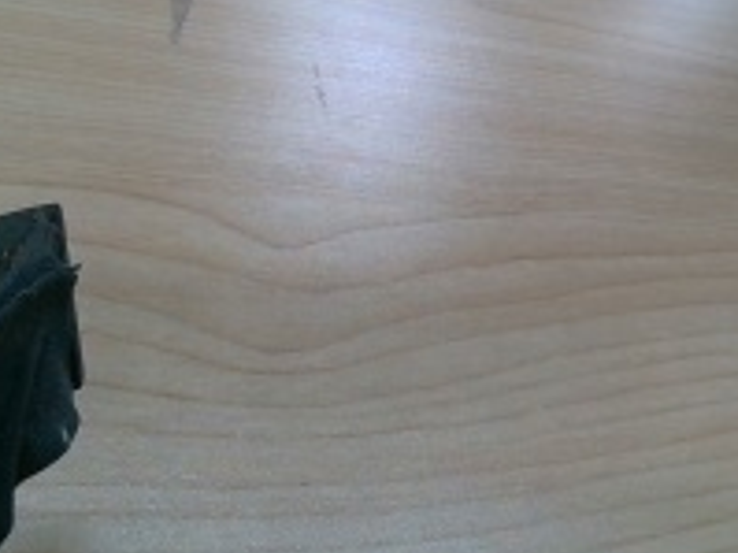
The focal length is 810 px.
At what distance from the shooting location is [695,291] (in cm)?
18.6

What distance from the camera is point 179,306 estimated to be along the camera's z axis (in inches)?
5.78

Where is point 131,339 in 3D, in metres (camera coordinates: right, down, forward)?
(-0.041, 0.011, 0.140)

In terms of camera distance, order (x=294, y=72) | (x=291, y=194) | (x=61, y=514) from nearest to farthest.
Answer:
1. (x=61, y=514)
2. (x=291, y=194)
3. (x=294, y=72)

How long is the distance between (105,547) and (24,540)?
0.036 feet

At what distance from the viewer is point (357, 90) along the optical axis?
204 mm

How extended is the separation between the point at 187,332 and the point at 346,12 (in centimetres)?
12.2

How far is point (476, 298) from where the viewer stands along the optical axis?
0.166 meters

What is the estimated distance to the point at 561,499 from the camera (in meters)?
0.141

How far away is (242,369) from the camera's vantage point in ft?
0.464

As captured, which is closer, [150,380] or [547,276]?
[150,380]

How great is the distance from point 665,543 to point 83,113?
143 mm

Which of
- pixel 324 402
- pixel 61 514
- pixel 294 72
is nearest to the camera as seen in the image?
pixel 61 514

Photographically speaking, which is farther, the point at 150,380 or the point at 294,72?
the point at 294,72

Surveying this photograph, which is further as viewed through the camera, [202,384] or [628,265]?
[628,265]

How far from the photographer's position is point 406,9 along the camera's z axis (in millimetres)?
237

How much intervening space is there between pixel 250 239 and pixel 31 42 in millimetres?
75

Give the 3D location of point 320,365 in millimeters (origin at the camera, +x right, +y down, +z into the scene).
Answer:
(-9, 16, 146)

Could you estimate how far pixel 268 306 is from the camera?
0.152m

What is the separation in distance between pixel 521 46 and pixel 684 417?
127 millimetres

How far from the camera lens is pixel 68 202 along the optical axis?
0.156m

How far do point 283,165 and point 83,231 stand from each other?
4.6cm

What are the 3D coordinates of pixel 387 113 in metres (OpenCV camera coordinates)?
(0.005, -0.041, 0.200)
